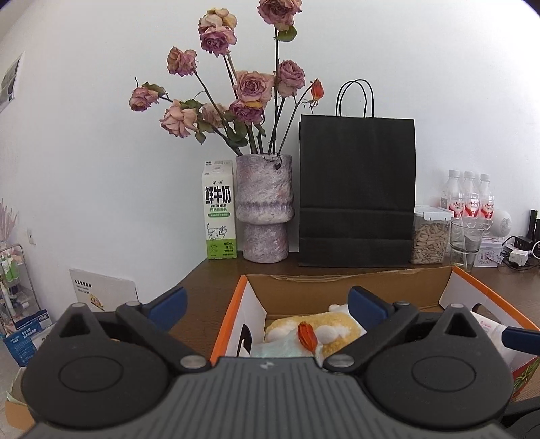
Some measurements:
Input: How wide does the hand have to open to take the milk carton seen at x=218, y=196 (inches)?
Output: Approximately 2.8 inches.
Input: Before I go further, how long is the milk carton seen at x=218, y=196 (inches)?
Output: I'd say 9.1 inches.
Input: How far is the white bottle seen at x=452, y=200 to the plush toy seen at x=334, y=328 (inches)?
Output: About 20.6 inches apart.
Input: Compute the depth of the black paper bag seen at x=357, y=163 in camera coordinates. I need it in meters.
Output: About 0.487 meters.
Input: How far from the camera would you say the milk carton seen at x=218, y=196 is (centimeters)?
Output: 56.3 centimeters from the camera.
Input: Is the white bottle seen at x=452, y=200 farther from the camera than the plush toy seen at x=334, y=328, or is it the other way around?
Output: The white bottle is farther.
